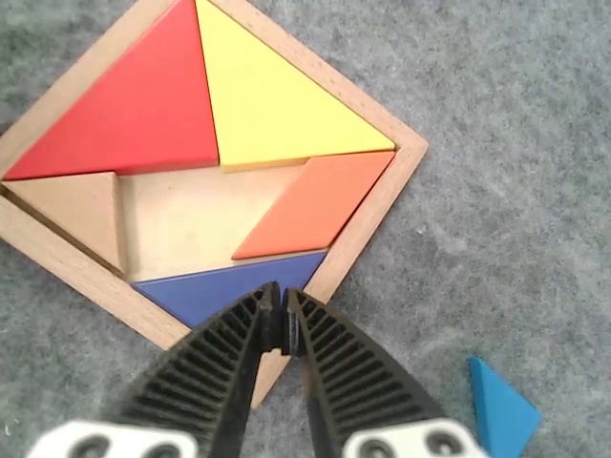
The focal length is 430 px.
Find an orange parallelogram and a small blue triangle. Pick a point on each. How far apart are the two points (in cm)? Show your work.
Orange parallelogram: pixel (315, 204), depth ≈ 16.1 cm
Small blue triangle: pixel (501, 413), depth ≈ 16.8 cm
Offset across the image ≈ 10.9 cm
Depth offset = 16.8 - 16.1 = 0.7 cm
Total distance = √(offset across the image² + depth offset²) = √(10.9² + 0.7²) = 10.9 cm
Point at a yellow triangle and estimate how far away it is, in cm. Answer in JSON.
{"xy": [272, 106], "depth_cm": 16.4}
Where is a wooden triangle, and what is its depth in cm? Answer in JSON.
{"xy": [81, 204], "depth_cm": 14.3}
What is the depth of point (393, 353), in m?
0.168
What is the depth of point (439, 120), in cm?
19.1
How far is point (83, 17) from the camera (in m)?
0.163
